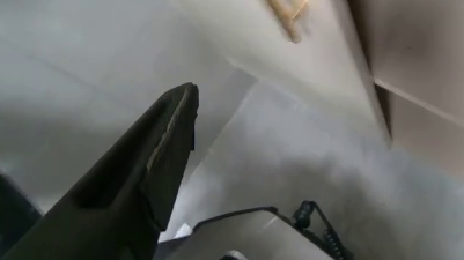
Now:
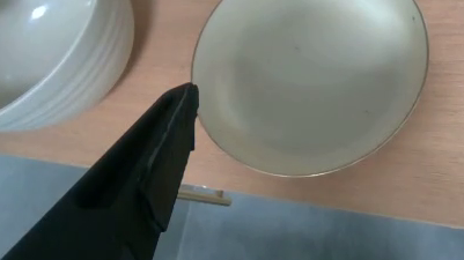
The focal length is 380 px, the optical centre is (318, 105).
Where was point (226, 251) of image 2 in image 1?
[260, 156]
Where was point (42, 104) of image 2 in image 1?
out of view
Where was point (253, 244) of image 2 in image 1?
[289, 160]
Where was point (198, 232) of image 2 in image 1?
[241, 129]
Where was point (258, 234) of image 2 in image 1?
[298, 152]
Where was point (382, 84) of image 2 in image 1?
out of view
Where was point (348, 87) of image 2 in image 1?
out of view
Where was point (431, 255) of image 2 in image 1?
out of view
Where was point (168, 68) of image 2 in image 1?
out of view
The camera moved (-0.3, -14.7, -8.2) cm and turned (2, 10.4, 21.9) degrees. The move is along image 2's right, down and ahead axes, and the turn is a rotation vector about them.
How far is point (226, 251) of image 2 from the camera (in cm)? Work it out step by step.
Same point in image 1: (260, 156)
Lens distortion: small
With the camera's turn undone = (260, 156) rotated by (-2, -10.4, -21.9) degrees = (215, 204)
Disparity in y = 204 - 251 = -47 px
Pixels from centre = 204 - 105 = 99 px
Depth = (focal length * move down - pixels from centre * move ahead) / disparity = (380 * (-14.7) - 99 * (-8.2)) / (-47) = (-5586 - (-811.8)) / (-47) = -4774.2 / (-47) = 101.6 cm
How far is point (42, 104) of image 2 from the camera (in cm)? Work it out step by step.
Same point in image 1: out of view, so can't triangulate
Depth ≈ 21.9 cm
